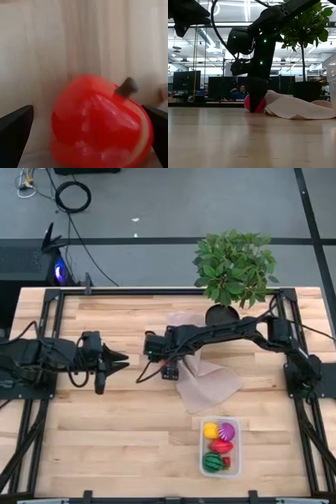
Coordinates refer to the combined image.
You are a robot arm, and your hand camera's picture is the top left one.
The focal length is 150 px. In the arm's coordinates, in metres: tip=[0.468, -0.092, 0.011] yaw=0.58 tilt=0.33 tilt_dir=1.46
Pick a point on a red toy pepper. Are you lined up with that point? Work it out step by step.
Red toy pepper: at (101, 122)
Spot straight below the gripper: (89, 111)
Gap right in the picture ≈ -0.007 m (measured in the arm's xy plane; from this camera angle, the point appears right of the landing spot)
Gap up in the picture ≈ 0.004 m
Picture right, in the arm's axes = (cos(yaw), sin(yaw)) = (cos(0.58), sin(0.58)) = (0.836, 0.548)
Picture up, in the arm's axes = (-sin(yaw), cos(yaw)) = (-0.548, 0.836)
Move = gap right × picture right + gap up × picture up = -0.007 × (0.836, 0.548) + 0.004 × (-0.548, 0.836) = (-0.008, 0.000) m
Goal = tip + move = (0.468, -0.092) + (-0.008, 0.000) = (0.460, -0.092) m
Length of the move = √((-0.008)² + 0.000²) = 0.008 m
Lined up (within 0.02 m)? 0.008 < 0.02, so yes
